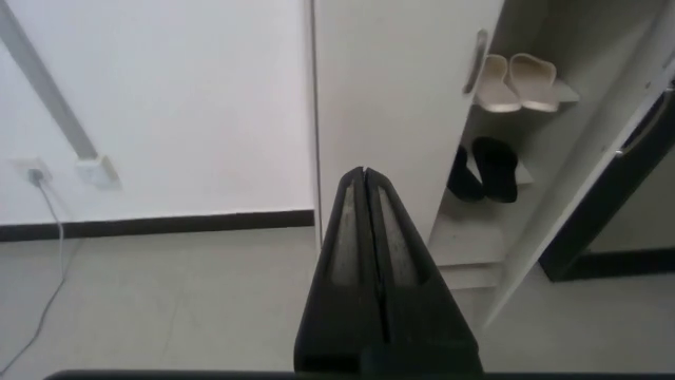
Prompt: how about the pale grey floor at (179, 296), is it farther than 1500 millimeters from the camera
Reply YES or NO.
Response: NO

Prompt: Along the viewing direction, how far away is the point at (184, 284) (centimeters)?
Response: It's roughly 94.0 centimeters from the lens.

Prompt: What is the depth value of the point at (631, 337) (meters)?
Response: Its depth is about 0.869 meters.

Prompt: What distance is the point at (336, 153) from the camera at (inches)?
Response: The depth is 21.8 inches.

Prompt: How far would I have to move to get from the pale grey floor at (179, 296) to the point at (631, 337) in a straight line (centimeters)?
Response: Roughly 117.0 centimeters in a straight line.

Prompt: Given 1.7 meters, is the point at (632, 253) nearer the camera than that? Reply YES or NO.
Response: YES

